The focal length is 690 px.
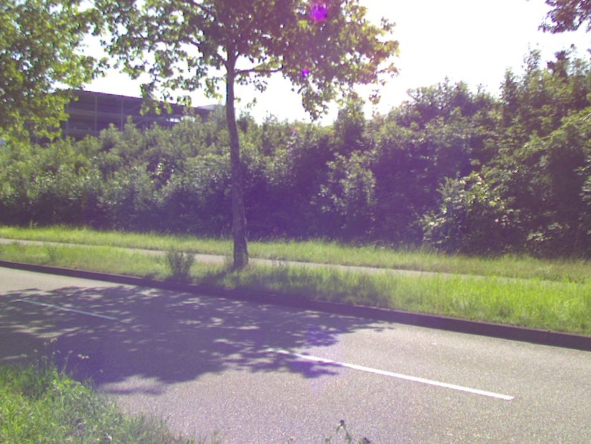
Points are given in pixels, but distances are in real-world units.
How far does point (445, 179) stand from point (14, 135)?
1632cm

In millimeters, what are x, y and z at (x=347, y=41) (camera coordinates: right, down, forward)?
(1008, -3436, 13387)

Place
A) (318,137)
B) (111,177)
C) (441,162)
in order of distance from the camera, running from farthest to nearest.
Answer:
(111,177), (318,137), (441,162)

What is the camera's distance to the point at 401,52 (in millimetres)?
14321

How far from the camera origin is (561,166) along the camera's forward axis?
2353 centimetres

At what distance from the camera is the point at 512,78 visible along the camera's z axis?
97.1 ft

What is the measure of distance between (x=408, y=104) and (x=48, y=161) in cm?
2768

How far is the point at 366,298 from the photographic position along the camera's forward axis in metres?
11.4

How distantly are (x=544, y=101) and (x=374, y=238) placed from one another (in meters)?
9.88

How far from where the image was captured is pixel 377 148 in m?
29.3

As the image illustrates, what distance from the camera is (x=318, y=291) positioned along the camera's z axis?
39.3 ft

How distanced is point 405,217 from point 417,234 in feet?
4.83

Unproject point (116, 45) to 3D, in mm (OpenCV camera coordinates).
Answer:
(-4281, -4078, 16104)

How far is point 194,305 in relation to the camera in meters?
11.7

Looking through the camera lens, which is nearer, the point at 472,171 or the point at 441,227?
the point at 441,227

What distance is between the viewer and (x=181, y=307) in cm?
1138

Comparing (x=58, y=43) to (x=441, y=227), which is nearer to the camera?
(x=441, y=227)

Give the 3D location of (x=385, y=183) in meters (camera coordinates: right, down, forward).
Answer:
(3.64, -1.54, 27.96)

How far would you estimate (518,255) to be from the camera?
2112 cm

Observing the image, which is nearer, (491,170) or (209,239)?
(491,170)

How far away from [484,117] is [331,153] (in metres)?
6.90

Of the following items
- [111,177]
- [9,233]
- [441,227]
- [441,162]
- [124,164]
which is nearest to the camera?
[441,227]

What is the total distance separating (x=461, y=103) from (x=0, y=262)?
2006 cm
